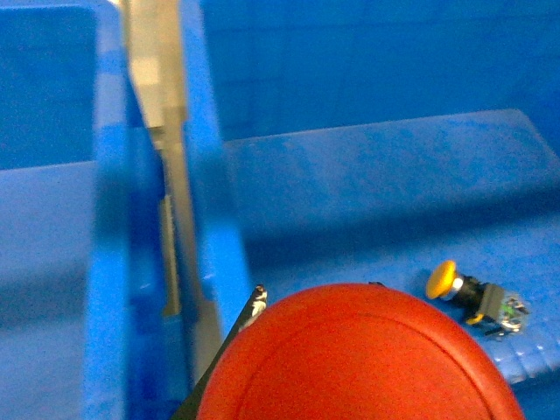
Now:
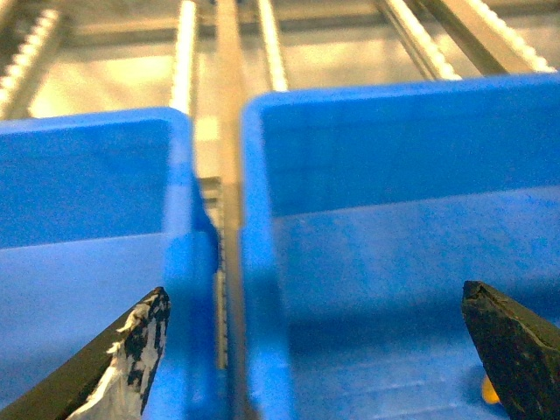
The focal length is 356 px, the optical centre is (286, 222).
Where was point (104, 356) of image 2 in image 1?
on the gripper
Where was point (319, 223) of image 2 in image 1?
[270, 146]
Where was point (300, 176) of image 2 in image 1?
[248, 91]
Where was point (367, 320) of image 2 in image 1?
[319, 237]
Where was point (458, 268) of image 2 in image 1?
[406, 187]
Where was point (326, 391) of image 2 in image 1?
hidden
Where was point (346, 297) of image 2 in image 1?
[298, 217]
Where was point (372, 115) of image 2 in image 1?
[320, 18]
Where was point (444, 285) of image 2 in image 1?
[393, 202]
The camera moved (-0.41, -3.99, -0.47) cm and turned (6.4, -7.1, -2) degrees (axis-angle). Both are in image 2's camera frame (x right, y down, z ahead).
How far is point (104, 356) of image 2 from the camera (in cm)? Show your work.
Same point in image 1: it moves with the camera, so can't triangulate
Depth by eye: about 7.1 cm
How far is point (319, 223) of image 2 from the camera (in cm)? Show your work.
Same point in image 1: (270, 146)
Lens distortion: small
Corrected for the turn = (270, 146) rotated by (-6.4, 7.1, 2) degrees = (316, 187)
Shift in y = 187 - 223 = -36 px
Pixels from centre = 187 - 222 = -35 px
Depth = (focal length * move down - pixels from centre * move ahead) / shift = (356 * (-3.99) - (-35) * (-0.47)) / (-36) = (-1420.44 - 16.45) / (-36) = -1436.89 / (-36) = 39.9 cm
